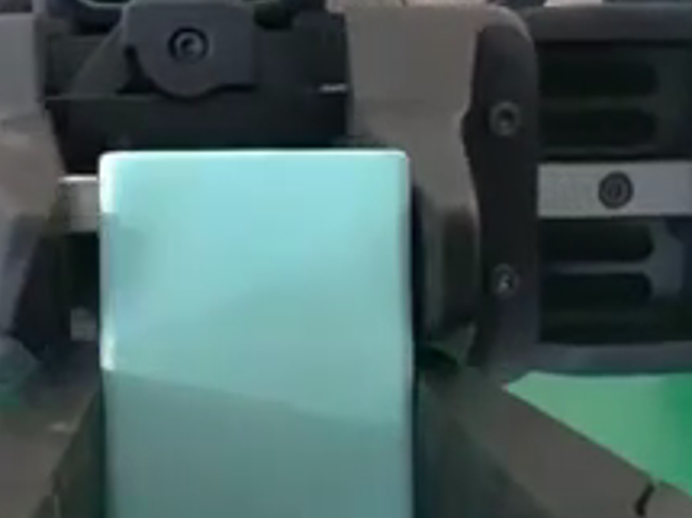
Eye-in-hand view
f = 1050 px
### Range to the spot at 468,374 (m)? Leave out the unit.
0.102

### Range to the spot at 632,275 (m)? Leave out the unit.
0.180

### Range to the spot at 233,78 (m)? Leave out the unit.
0.163

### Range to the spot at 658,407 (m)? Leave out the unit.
0.507

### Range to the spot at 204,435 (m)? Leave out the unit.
0.095

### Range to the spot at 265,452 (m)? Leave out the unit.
0.095

